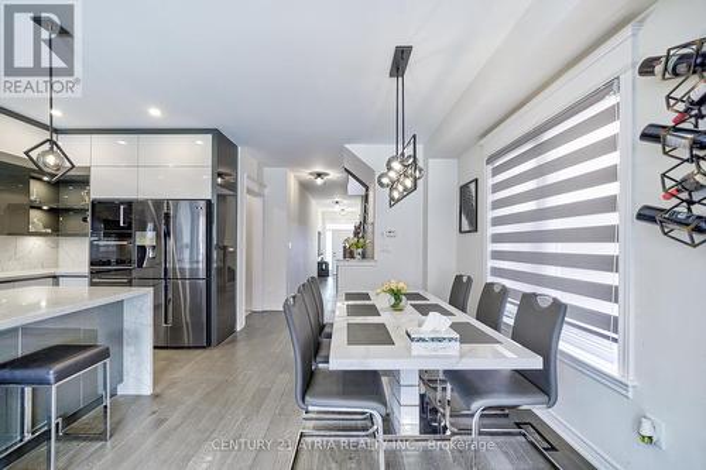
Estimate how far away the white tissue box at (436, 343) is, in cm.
167.0
